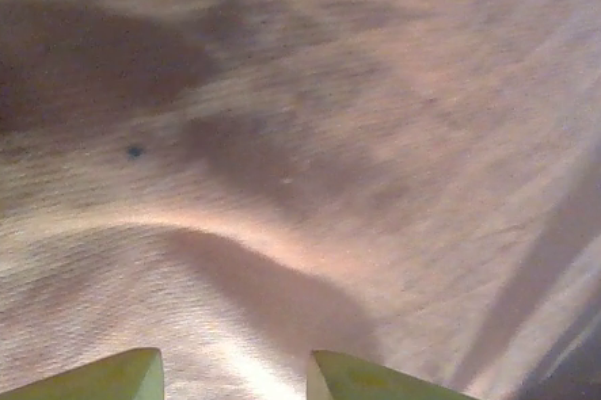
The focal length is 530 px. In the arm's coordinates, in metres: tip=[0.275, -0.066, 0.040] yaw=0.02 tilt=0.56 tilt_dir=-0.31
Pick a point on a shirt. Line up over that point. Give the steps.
Shirt: at (267, 103)
Going straight down, the gripper lands at: (160, 265)
Error right in the image ≈ 0.026 m
Error up in the image ≈ 0.033 m
Image right, in the arm's axes = (cos(yaw), sin(yaw)) = (cos(0.02), sin(0.02)) = (1.000, 0.020)
Image up, in the arm's axes = (-sin(yaw), cos(yaw)) = (-0.020, 1.000)
Move = error right × image right + error up × image up = 0.026 × (1.000, 0.020) + 0.033 × (-0.020, 1.000) = (0.025, 0.034) m
Target = tip + move = (0.275, -0.066) + (0.025, 0.034) = (0.300, -0.032) m
Length of the move = √(0.025² + 0.034²) = 0.042 m
Already lined up (within 0.02 m)? 0.042 ≥ 0.02, so no
